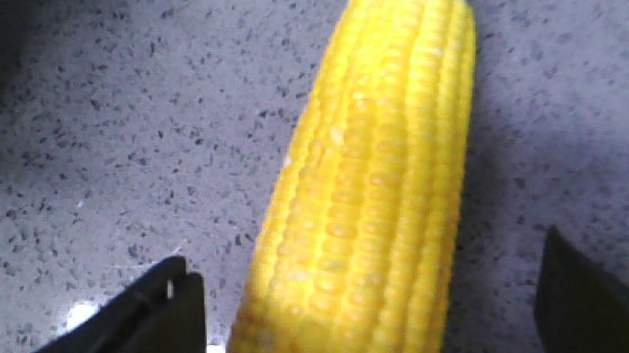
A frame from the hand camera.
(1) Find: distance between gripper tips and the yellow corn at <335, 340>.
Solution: 0.013 m.
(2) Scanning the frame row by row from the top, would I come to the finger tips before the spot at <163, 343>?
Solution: Yes.
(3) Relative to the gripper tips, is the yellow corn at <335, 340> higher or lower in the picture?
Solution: Lower.
